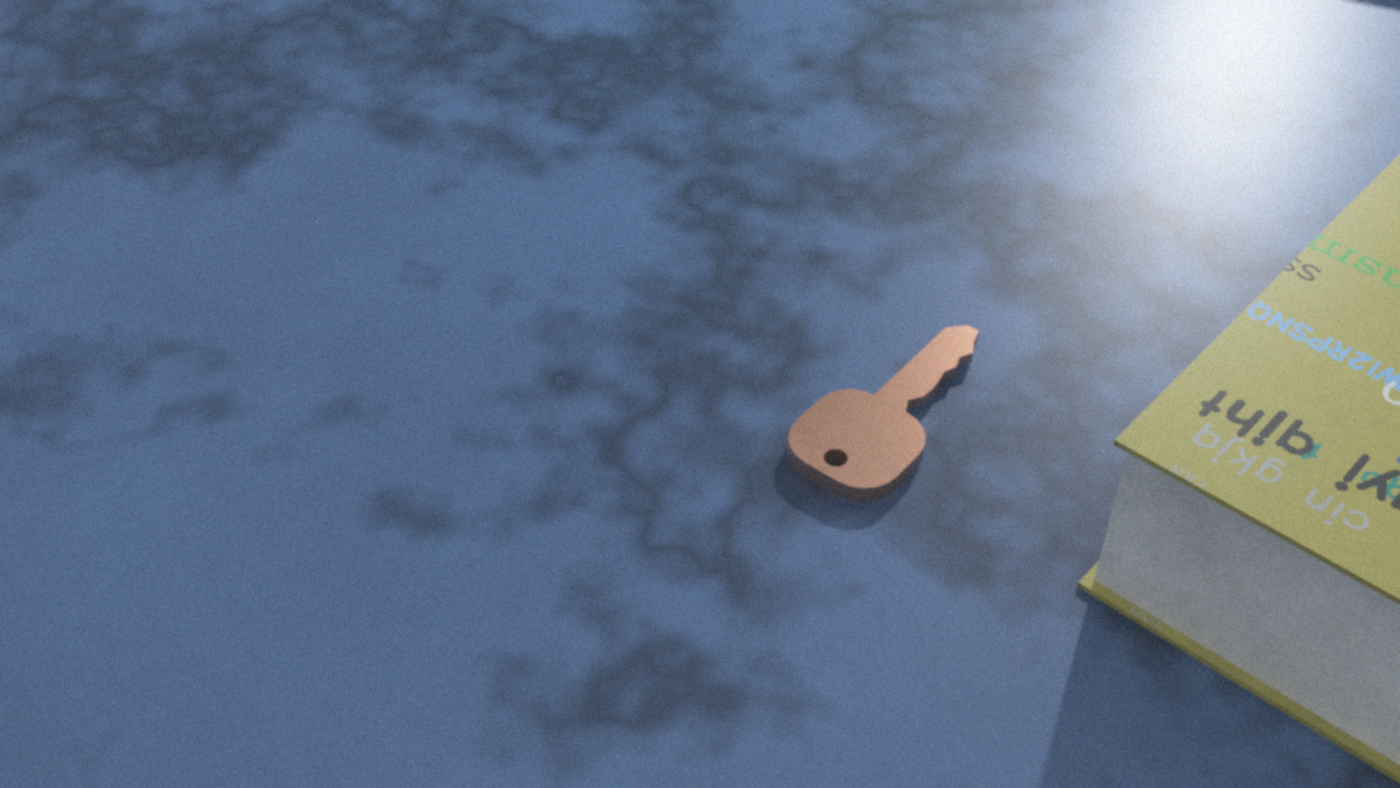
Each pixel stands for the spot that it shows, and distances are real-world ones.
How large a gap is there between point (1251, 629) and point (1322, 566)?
20 millimetres

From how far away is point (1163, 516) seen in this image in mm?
251

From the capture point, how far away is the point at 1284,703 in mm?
252

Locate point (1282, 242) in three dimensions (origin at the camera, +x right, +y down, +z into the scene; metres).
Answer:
(0.110, -0.029, 0.329)

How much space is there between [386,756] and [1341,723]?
135mm

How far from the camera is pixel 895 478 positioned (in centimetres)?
28.0

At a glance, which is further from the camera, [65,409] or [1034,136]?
[1034,136]

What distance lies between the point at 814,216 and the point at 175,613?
140 millimetres

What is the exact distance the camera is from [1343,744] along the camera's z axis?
0.248 meters

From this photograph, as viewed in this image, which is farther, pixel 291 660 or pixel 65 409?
pixel 65 409

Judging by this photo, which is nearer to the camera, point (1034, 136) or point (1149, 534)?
point (1149, 534)

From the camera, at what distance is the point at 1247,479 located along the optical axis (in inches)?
9.49

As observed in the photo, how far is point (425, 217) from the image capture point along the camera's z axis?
0.331 meters

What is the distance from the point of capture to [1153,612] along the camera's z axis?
0.864 feet

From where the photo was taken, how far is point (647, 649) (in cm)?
25.9

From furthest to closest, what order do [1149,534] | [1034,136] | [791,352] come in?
[1034,136]
[791,352]
[1149,534]

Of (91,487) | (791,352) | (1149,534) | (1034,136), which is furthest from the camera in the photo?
(1034,136)

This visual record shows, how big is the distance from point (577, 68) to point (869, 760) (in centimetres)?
17.8

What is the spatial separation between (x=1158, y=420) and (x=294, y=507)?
134 mm

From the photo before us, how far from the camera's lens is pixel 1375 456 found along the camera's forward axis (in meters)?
0.244

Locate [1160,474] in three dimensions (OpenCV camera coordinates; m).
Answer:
(0.065, 0.011, 0.247)

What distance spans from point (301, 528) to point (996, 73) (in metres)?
0.179

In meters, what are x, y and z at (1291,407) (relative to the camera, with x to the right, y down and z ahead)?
(0.085, 0.002, 0.251)
